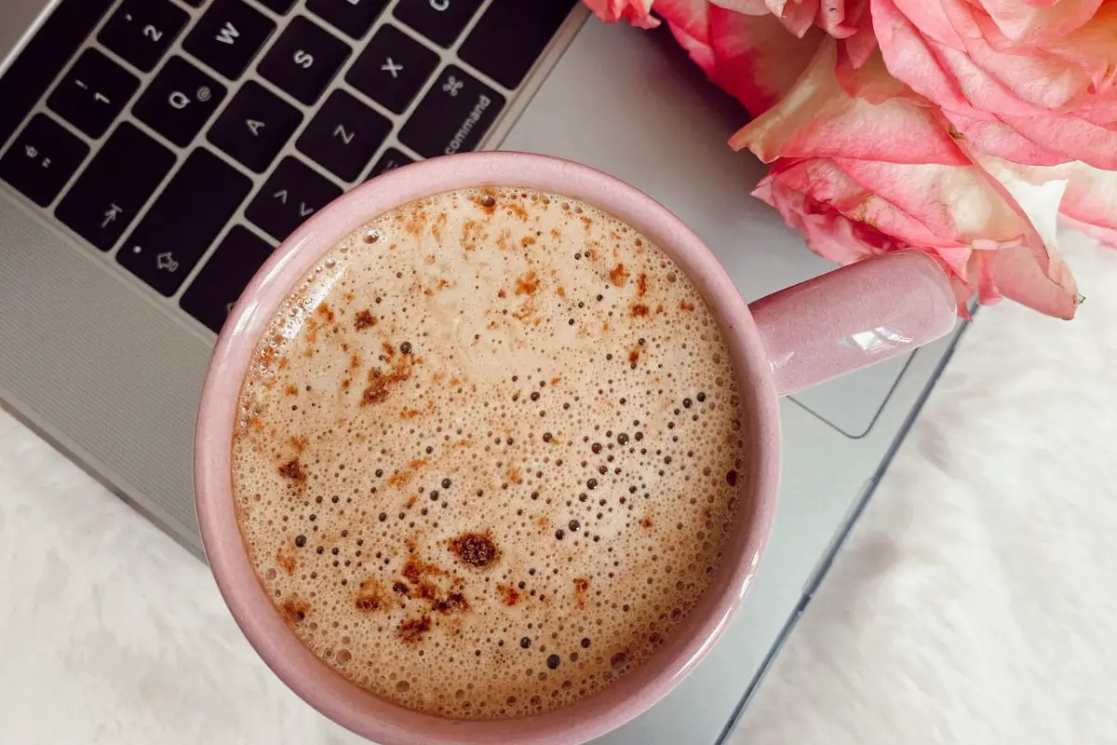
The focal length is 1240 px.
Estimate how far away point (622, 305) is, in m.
0.223
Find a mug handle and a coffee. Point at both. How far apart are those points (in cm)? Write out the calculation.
Mug handle: pixel (854, 318), depth ≈ 20.4 cm
Coffee: pixel (487, 452), depth ≈ 22.2 cm
Difference across the image ≈ 6.5 cm
Depth difference = 22.2 − 20.4 = 1.8 cm
Distance = √(difference across the image² + depth difference²) = √(6.5² + 1.8²) = 6.7 cm
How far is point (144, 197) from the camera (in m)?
0.252
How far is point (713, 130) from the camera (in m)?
0.254
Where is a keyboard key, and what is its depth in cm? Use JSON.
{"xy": [183, 222], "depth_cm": 25.0}
